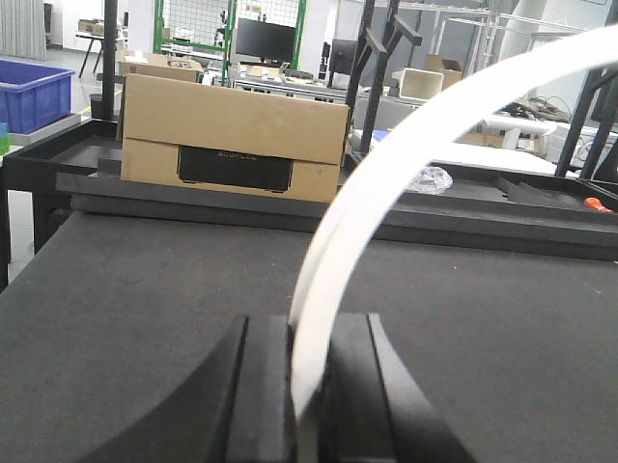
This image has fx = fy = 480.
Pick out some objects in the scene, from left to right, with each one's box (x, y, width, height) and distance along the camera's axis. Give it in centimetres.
blue plastic crate: [0, 60, 74, 74], 150.6 cm
brown cardboard box: [122, 74, 226, 128], 98.0 cm
clear plastic bag: [407, 166, 46, 29], 174.6 cm
orange object: [584, 197, 30, 15], 169.5 cm

